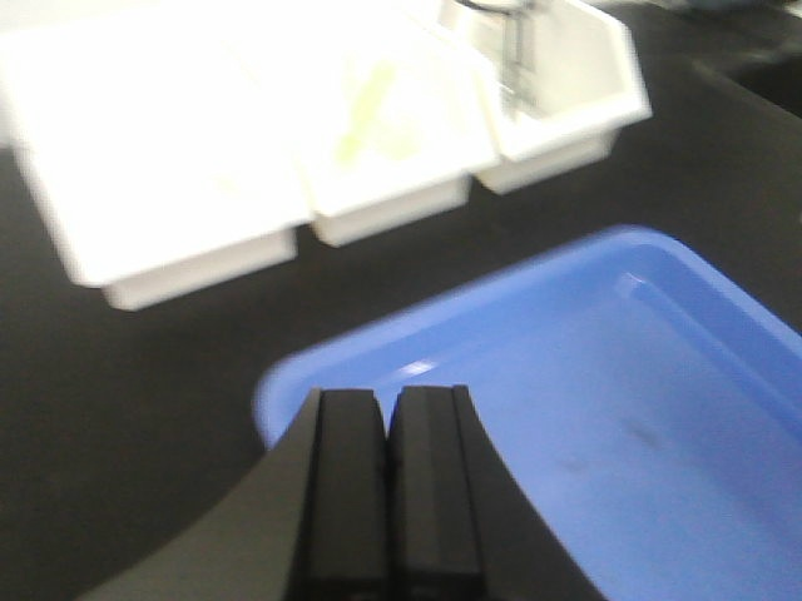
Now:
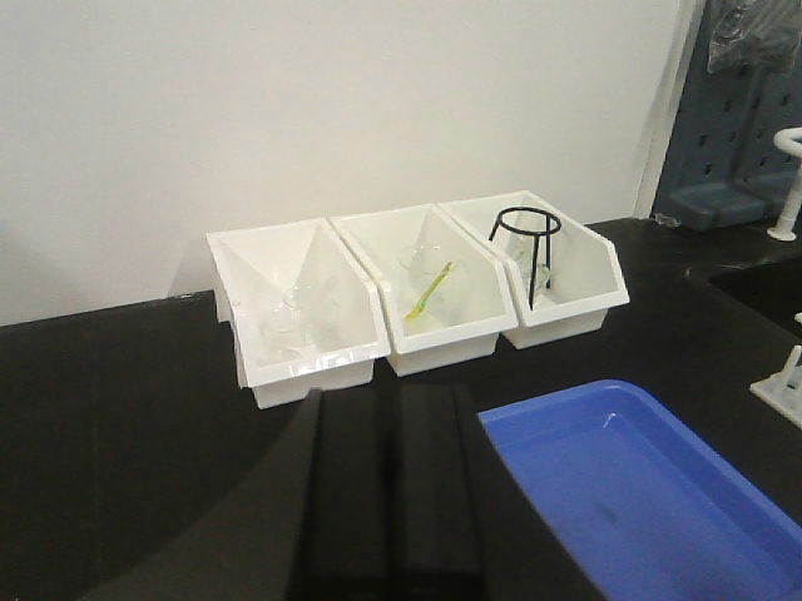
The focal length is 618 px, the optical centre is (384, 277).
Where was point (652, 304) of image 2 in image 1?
[664, 113]
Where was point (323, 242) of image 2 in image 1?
[195, 48]
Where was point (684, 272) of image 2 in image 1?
[698, 67]
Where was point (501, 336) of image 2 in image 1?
[474, 178]
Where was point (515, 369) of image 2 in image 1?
[492, 223]
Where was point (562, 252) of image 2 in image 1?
[546, 42]
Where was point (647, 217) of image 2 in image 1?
[642, 1]
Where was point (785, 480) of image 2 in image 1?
out of view
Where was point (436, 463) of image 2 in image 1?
on the gripper
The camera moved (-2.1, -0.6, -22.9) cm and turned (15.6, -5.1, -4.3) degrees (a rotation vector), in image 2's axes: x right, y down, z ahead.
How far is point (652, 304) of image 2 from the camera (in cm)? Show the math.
In image 1: (664, 113)
Lens distortion: small
Without the rotation = (664, 113) rotated by (-15.6, 5.1, 4.3) degrees = (729, 305)
Disparity in x = 729 - 652 = 77 px
Pixels from centre = 729 - 384 = 345 px
Depth = (focal length * move right - pixels from centre * move ahead) / disparity = (618 * (-2.1) - 345 * (-22.9)) / 77 = (-1297.8 - (-7900.5)) / 77 = 6602.7 / 77 = 85.7 cm
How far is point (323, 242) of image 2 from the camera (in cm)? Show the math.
In image 1: (195, 48)
Lens distortion: small
Without the rotation = (195, 48) rotated by (-15.6, 5.1, 4.3) degrees = (274, 218)
Disparity in x = 274 - 323 = -49 px
Pixels from centre = 274 - 384 = -110 px
Depth = (focal length * move right - pixels from centre * move ahead) / disparity = (618 * (-2.1) - (-110) * (-22.9)) / (-49) = (-1297.8 - 2519) / (-49) = -3816.8 / (-49) = 77.9 cm
